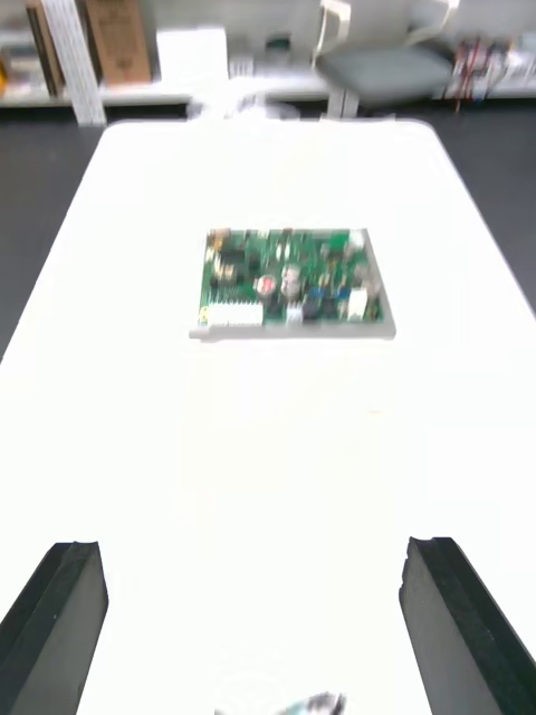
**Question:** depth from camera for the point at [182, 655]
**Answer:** 37cm.

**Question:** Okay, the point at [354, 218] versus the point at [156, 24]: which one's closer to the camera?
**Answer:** The point at [354, 218].

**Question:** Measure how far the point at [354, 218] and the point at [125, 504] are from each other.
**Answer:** 60cm.

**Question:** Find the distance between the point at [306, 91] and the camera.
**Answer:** 250cm.

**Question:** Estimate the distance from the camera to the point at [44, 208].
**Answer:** 202cm.

